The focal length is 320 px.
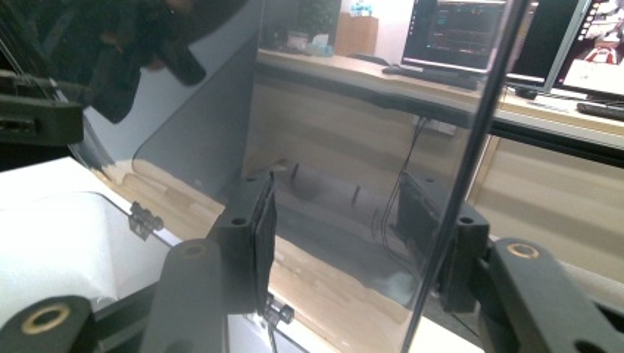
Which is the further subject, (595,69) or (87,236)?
(595,69)

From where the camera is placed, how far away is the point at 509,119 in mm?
785

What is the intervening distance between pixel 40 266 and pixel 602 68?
160.0cm

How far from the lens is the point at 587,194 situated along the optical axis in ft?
3.38

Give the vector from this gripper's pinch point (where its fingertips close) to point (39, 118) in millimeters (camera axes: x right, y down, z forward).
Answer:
(-150, -36, 52)

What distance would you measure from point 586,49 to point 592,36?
0.143 feet

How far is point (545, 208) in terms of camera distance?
3.643ft

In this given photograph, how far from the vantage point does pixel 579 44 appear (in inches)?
45.62

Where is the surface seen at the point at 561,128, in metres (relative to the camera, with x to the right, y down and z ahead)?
(0.602, -0.114, 0.764)

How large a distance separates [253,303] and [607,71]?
1556 millimetres

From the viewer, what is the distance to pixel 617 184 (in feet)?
3.22

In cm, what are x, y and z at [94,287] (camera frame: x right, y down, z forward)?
(-17.6, 9.1, 25.7)

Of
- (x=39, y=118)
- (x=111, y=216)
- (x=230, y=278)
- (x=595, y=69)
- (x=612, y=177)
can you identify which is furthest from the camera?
(x=595, y=69)

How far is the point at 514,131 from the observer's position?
76.4 cm

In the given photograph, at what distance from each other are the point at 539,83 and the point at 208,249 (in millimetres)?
1560

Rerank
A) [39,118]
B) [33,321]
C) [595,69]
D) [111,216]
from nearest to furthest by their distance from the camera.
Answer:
[33,321]
[39,118]
[111,216]
[595,69]

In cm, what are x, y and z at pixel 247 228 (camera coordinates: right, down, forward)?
(-1.4, 1.2, 7.2)

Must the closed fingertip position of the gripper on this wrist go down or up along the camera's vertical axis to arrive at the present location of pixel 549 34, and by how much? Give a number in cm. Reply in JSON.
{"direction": "up", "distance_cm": 54.2}

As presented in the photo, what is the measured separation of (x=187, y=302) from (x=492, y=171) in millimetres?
1308

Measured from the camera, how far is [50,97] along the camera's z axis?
0.19m

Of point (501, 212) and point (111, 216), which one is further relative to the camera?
point (501, 212)

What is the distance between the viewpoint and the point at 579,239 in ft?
3.54

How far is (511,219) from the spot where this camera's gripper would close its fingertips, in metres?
1.31

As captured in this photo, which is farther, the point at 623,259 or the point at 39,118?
the point at 623,259

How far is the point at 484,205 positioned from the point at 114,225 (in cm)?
128.3

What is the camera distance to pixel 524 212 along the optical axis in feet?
3.78

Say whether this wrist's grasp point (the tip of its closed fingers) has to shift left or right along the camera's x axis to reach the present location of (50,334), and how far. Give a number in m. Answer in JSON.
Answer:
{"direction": "left", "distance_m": 0.048}
